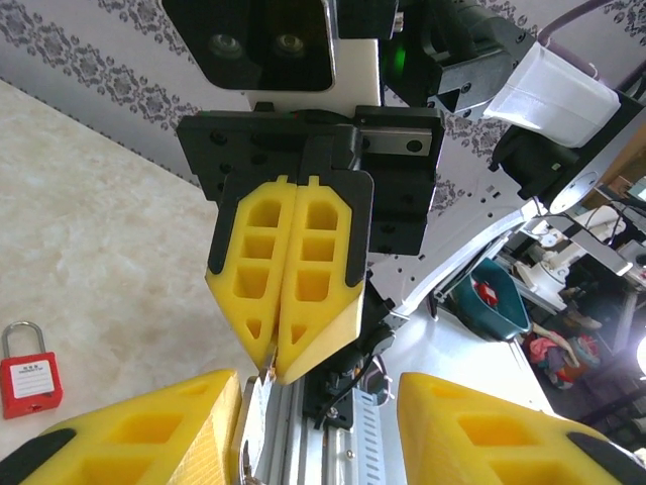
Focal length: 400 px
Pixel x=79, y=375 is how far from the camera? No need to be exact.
Its depth is about 371mm.

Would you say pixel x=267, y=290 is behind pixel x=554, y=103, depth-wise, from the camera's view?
No.

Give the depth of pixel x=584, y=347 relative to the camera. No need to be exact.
Roughly 3052mm.

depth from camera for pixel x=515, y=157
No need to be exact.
Maybe 415mm.

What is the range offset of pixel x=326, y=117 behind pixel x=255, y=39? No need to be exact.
Just about 49mm.

